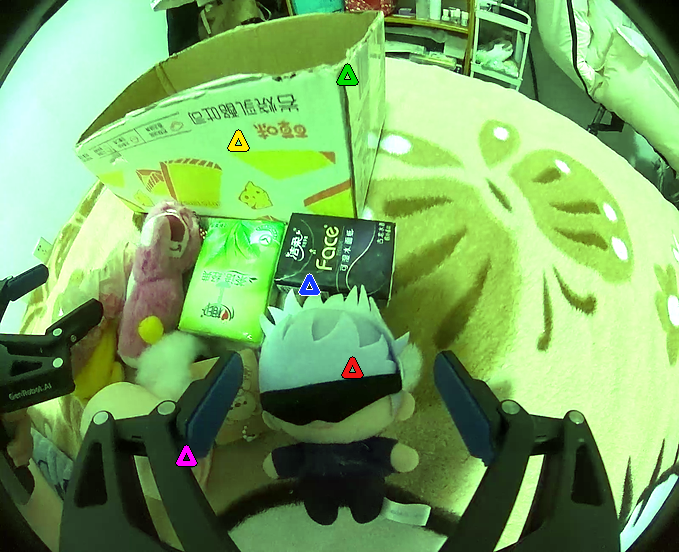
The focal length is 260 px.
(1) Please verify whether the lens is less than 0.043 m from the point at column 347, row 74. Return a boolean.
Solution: False
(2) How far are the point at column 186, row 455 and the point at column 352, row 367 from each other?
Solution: ~0.067 m.
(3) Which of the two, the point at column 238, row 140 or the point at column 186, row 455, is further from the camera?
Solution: The point at column 238, row 140.
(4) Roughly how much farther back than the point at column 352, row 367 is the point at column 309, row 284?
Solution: ~0.044 m.
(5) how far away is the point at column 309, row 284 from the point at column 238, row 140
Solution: ~0.083 m.
